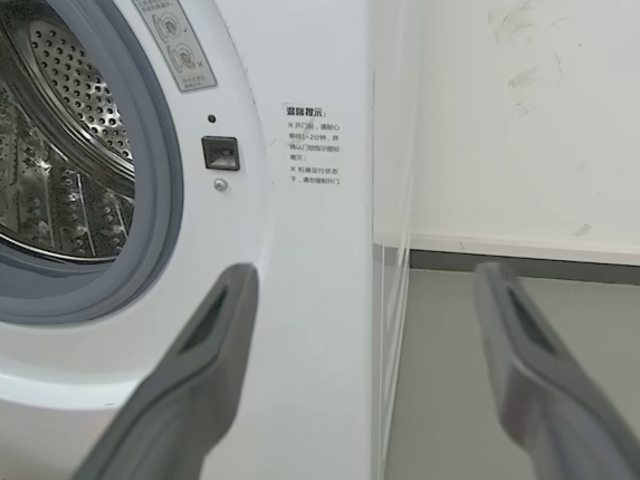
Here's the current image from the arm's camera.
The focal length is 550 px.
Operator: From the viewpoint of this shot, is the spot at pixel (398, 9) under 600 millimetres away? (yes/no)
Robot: Yes.
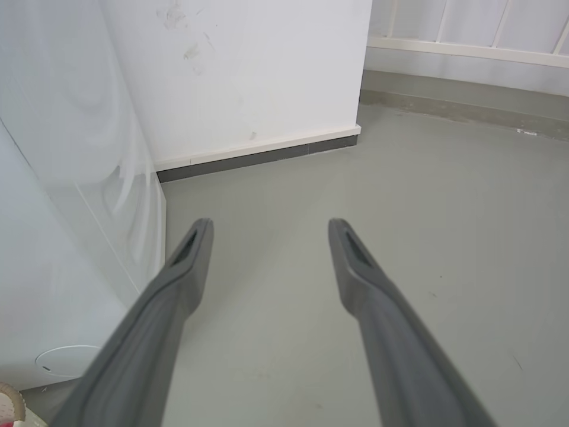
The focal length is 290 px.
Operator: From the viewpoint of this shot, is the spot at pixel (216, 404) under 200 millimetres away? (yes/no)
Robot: No.
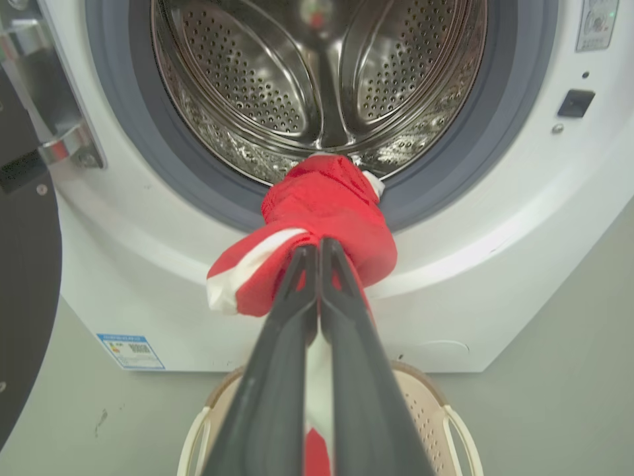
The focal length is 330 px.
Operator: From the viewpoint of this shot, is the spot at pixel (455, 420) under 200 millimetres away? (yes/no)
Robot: No.
